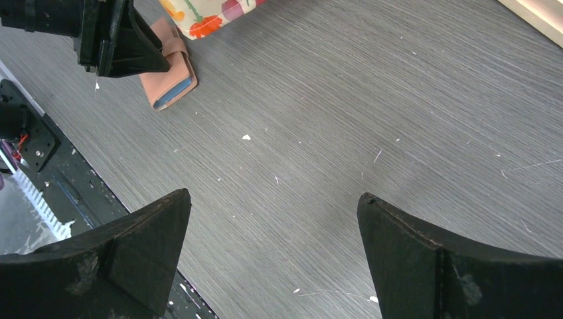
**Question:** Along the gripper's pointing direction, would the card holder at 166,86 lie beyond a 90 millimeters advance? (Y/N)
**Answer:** Y.

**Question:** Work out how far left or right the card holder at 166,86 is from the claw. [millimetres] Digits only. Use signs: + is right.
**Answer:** -139

